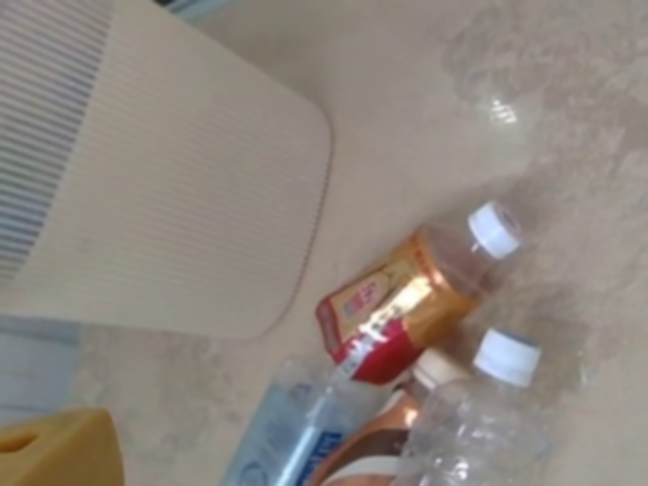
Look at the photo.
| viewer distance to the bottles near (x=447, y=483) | 368 mm |
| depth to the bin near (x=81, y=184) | 428 mm |
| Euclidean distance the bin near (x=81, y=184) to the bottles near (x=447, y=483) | 255 mm |
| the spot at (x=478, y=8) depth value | 502 mm |
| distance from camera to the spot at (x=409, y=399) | 416 mm |
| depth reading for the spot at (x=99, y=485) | 97 mm |
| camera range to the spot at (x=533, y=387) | 401 mm |
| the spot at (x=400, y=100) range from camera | 536 mm |
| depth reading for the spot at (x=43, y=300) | 454 mm |
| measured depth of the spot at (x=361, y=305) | 428 mm |
